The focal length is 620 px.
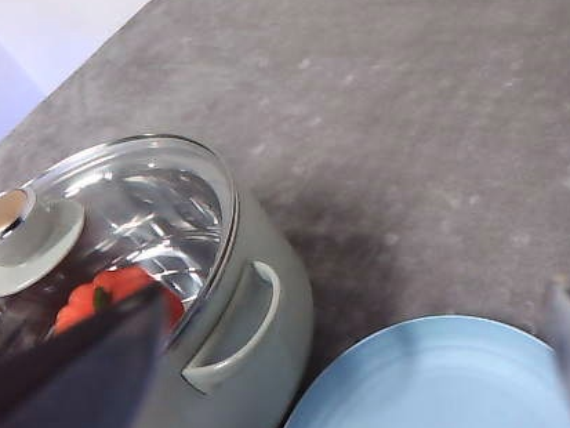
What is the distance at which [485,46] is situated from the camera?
59.2 centimetres

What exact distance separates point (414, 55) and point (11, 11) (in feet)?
3.48

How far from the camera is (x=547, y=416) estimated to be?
0.34m

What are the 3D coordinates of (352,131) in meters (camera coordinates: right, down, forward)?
(0.065, -0.080, 0.595)

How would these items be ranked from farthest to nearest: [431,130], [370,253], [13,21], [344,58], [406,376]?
1. [13,21]
2. [344,58]
3. [431,130]
4. [370,253]
5. [406,376]

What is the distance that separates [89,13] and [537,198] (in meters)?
1.03

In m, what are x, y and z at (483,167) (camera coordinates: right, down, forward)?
(0.162, -0.037, 0.492)

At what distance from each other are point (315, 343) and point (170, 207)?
5.95 inches

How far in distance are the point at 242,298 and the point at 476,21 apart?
1.418ft

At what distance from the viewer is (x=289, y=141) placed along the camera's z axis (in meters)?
0.63

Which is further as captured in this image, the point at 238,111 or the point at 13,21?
the point at 13,21

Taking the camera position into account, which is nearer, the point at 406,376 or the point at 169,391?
the point at 169,391

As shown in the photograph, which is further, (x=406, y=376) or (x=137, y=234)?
(x=137, y=234)

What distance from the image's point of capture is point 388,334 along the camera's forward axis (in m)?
0.40

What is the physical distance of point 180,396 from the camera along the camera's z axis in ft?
1.11

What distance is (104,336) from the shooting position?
0.11m

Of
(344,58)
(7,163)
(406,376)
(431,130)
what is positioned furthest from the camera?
(7,163)

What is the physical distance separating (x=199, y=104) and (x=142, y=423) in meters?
0.48

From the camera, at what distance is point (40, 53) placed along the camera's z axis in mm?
1460

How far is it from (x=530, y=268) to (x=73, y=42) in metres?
1.18

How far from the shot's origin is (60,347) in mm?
102

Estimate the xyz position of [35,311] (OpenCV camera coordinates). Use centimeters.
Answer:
(-18.0, 7.0, 48.4)

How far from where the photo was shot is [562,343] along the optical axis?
11.9cm
